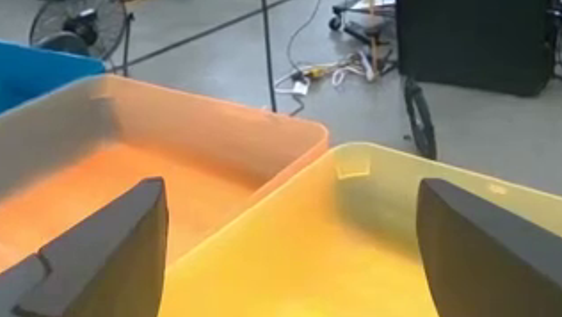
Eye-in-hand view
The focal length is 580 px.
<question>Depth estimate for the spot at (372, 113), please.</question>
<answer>2.43 metres</answer>
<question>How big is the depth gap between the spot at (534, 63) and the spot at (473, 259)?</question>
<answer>2.18 metres</answer>
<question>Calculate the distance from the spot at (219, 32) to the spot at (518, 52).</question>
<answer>2.03 metres</answer>
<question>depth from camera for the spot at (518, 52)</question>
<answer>2.29 metres</answer>
